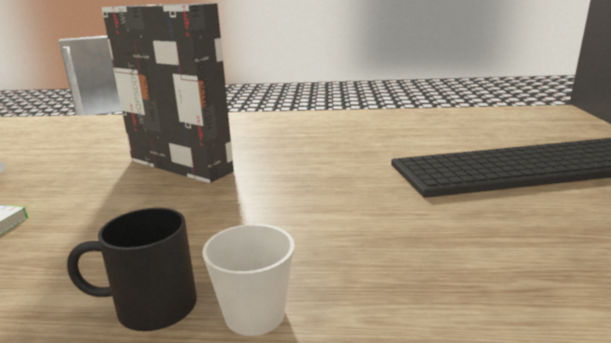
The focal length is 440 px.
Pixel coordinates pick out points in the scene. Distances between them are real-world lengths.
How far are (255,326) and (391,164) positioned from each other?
437 millimetres

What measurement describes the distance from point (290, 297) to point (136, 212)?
176 millimetres

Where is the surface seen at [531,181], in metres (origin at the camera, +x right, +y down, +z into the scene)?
(0.331, 0.015, 0.664)

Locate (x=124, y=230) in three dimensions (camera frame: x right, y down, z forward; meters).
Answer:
(-0.178, 0.058, 0.432)

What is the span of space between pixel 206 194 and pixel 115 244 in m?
0.256

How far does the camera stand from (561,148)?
766 mm

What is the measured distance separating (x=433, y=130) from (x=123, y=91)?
0.610 meters

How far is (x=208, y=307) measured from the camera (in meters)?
0.433

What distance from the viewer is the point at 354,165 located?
30.22 inches

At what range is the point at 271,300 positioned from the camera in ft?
1.254

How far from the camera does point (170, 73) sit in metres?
0.676

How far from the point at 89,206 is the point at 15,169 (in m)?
0.269

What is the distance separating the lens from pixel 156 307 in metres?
0.397

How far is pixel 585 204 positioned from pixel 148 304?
0.568 metres

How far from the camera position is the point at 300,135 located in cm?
93.0

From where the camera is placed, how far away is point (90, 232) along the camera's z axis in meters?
0.576

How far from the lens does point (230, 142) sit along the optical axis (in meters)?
0.734

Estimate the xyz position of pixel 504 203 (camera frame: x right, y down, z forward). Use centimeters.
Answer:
(27.3, 4.4, 62.1)
